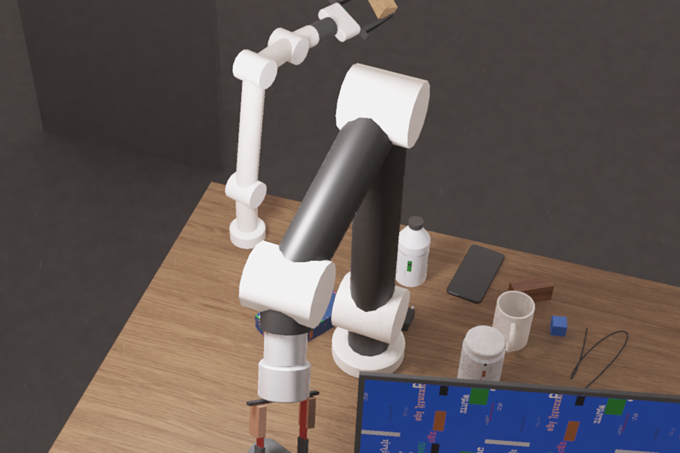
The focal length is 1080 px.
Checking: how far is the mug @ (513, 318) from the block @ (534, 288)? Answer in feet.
0.5 feet
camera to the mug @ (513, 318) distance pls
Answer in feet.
6.8 feet
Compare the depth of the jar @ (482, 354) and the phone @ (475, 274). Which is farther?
The phone
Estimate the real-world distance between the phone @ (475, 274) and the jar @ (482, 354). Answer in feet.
1.1 feet
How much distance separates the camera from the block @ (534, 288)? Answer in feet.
7.2 feet
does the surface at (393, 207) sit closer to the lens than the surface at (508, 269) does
Yep
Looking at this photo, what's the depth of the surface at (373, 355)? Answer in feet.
6.8 feet
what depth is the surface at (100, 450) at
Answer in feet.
6.3 feet
